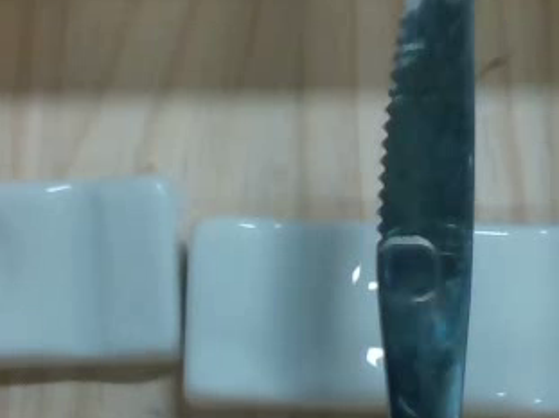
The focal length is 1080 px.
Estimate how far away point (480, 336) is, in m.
0.253
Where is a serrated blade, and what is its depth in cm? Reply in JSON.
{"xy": [430, 131], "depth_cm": 17.3}
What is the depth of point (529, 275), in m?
0.255
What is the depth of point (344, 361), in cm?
25.5
